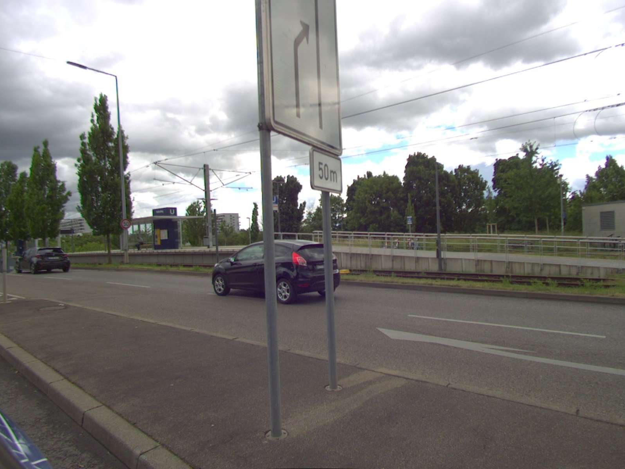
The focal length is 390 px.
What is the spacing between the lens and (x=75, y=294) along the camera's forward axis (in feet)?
39.1

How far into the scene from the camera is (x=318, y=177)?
3203 millimetres

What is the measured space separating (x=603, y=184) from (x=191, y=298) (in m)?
45.7

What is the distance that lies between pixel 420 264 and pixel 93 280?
14.1 meters

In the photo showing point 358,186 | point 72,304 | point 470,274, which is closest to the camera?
point 72,304

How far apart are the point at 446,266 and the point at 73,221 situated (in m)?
48.3

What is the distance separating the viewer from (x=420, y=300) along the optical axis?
9.00 metres

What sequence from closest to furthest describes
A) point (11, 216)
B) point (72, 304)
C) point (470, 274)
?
point (72, 304), point (470, 274), point (11, 216)

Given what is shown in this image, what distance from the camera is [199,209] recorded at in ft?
169

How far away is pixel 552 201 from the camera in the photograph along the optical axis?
2776 cm

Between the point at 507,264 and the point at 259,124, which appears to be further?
the point at 507,264

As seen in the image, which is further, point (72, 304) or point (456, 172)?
point (456, 172)

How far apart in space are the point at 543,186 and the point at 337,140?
30.4 metres

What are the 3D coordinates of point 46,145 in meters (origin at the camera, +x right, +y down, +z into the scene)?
(-21.95, -7.16, 32.43)

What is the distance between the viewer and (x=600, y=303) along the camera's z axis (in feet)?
26.4

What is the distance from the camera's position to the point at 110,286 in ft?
45.1

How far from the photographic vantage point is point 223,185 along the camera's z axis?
3174 centimetres

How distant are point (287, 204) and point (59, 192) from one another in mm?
29769

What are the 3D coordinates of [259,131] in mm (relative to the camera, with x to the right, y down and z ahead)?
(-357, -677, 2633)

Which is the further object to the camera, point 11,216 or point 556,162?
point 11,216

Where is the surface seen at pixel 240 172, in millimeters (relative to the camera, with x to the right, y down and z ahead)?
(-6067, -5048, 33022)

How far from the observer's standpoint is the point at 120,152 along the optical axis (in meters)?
25.3

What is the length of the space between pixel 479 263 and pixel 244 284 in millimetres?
10770
